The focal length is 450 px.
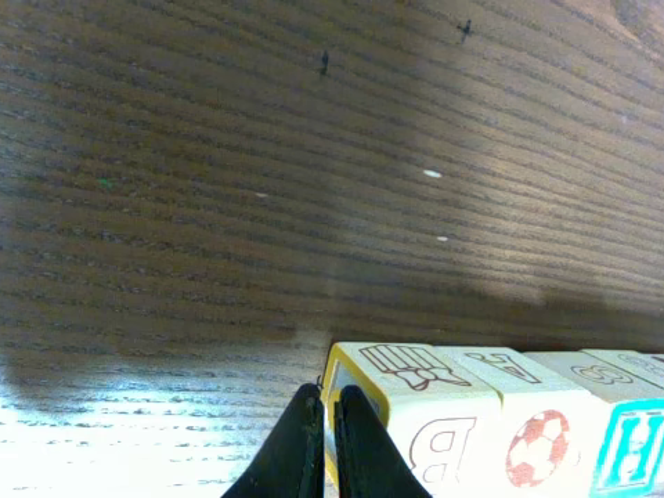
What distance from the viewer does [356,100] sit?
4.09 inches

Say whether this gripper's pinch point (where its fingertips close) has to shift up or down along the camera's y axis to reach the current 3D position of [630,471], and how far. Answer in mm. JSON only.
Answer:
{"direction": "down", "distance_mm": 25}

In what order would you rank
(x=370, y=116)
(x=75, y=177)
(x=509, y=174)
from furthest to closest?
(x=509, y=174) > (x=370, y=116) > (x=75, y=177)

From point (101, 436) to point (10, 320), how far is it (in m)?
0.03

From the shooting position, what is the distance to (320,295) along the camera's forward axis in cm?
11.2

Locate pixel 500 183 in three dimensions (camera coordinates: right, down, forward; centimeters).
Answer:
(4.7, -1.8, 12.6)

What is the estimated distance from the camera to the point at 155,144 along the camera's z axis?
9.0 cm

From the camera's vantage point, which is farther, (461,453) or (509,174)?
(509,174)

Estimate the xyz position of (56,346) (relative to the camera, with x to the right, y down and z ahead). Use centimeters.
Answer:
(-5.6, 2.0, 9.1)

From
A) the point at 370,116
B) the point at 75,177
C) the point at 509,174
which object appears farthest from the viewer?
the point at 509,174

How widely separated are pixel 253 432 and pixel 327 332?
0.03 m

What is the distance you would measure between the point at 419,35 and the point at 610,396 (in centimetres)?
10.2

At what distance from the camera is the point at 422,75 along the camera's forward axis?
109 millimetres

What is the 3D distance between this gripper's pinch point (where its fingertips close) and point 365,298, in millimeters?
32

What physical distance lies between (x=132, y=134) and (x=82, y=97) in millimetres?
10

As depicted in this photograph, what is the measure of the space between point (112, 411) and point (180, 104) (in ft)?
0.22

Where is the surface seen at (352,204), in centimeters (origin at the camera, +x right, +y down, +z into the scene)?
(0.5, -1.1, 11.0)

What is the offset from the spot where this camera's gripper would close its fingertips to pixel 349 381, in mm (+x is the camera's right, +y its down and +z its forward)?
(5, -3, 9)

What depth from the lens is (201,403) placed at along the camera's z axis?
10.6 centimetres

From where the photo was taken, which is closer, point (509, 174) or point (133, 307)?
point (133, 307)

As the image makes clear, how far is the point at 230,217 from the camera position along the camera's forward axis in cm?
9.9

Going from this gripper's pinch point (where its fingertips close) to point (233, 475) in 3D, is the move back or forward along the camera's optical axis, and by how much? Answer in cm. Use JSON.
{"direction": "forward", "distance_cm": 1.9}

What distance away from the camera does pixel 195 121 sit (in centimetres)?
9.2

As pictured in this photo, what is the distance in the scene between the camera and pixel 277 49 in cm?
9.5

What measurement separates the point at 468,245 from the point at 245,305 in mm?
64

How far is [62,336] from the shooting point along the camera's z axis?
0.09 m

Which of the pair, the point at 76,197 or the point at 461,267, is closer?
the point at 76,197
